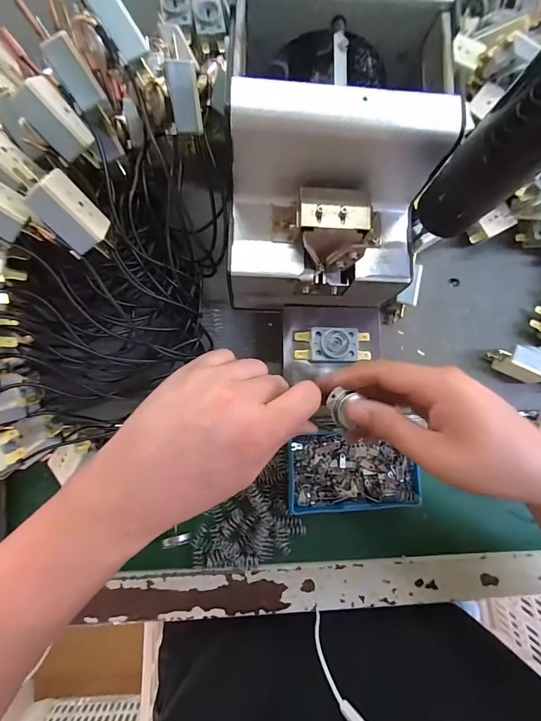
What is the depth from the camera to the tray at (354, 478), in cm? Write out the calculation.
Opposite edges: (288, 476), (418, 469)
Physical size parallel to the image plane ≈ 11.6 cm
Size in pixels = √((418 − 288)² + (476 − 469)²) = 130 px
Focal length ≈ 370 px
Distance = focal length × physical size ÷ size in pixels = 370 × 11.6 ÷ 130 = 33.0 cm
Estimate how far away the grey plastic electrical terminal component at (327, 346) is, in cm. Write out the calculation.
Opposite edges: (292, 342), (369, 342)
Physical size parallel to the image plane ≈ 6.1 cm
Size in pixels = 369 − 292 = 77 px
Distance = focal length × physical size ÷ size in pixels = 370 × 6.1 ÷ 77 = 29.3 cm
